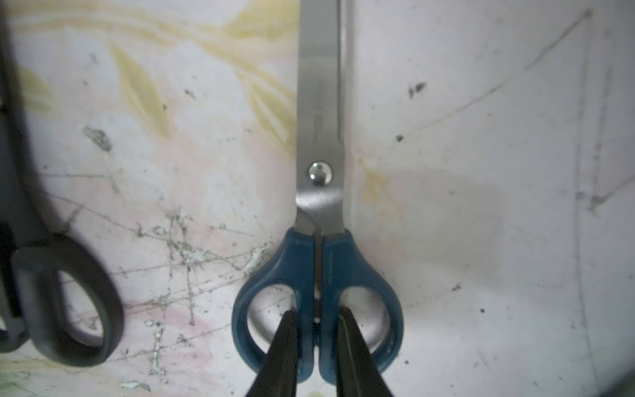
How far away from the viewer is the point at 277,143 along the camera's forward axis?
0.246ft

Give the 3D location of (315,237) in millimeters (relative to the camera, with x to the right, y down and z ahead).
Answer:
(0, 14, 80)

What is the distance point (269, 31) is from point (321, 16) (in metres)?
0.015

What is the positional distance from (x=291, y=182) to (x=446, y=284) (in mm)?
74

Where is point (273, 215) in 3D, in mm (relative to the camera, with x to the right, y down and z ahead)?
(-15, 7, 84)

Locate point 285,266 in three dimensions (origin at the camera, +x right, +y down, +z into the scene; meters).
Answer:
(-0.010, 0.024, 0.080)

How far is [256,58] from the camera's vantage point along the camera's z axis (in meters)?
0.067

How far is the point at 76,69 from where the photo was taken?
0.230 feet

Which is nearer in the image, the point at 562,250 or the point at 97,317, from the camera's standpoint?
the point at 562,250

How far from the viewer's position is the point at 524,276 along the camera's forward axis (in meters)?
0.088

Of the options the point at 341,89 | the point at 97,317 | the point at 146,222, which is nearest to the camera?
the point at 341,89

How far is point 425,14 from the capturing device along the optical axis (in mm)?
61

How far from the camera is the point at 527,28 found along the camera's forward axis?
0.061 metres

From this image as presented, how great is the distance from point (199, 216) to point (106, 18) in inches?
2.45

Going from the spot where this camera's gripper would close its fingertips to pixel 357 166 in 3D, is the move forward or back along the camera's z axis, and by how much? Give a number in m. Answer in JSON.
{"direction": "back", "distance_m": 0.019}

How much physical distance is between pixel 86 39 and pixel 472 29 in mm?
113

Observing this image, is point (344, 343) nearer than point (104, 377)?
Yes

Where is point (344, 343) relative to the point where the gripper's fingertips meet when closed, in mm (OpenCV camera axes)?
(9, -6, -25)

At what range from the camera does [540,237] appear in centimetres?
8.2

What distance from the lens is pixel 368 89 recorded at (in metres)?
0.068

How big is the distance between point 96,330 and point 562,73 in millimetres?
210

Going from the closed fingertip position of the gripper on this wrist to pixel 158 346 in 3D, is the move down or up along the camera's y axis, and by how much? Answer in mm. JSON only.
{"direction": "down", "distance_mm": 21}

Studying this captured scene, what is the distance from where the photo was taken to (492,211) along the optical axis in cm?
7.9

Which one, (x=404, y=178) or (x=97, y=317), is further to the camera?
(x=97, y=317)

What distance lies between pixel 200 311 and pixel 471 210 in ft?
0.393

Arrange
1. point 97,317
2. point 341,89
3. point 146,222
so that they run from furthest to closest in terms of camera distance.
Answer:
point 97,317 → point 146,222 → point 341,89

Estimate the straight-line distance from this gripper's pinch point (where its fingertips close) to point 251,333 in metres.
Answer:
0.032
